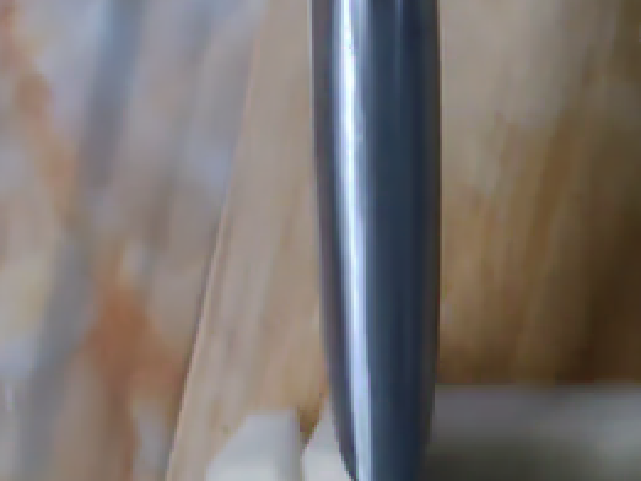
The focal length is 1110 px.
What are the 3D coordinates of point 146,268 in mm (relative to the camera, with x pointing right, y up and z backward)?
(-46, -8, -297)

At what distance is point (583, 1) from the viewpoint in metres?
0.25

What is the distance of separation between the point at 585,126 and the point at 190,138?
3.96 inches

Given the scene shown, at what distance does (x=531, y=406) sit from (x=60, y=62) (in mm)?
148

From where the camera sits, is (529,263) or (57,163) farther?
(57,163)

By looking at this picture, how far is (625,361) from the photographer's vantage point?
0.856ft

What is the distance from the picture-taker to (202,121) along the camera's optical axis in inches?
11.32

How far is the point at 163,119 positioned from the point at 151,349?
6.2 centimetres

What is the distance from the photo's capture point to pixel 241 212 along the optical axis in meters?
0.28

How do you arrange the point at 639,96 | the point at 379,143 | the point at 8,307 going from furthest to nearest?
1. the point at 8,307
2. the point at 639,96
3. the point at 379,143

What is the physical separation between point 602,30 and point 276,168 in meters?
0.08

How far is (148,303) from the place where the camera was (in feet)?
0.98

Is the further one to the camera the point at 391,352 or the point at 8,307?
the point at 8,307

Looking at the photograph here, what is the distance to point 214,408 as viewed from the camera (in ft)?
0.93

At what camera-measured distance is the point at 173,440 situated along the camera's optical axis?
0.995ft

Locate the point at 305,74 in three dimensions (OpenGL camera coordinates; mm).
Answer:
(-3, 39, -268)

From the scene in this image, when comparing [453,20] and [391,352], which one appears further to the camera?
[453,20]

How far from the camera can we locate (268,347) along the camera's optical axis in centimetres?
27.8

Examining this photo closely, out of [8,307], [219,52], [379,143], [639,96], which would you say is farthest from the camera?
[8,307]

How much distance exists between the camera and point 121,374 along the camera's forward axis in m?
0.30

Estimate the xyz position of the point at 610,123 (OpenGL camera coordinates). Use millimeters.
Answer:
(67, 27, -253)

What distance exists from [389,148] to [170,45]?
151 millimetres

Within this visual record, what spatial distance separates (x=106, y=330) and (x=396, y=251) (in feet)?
0.55
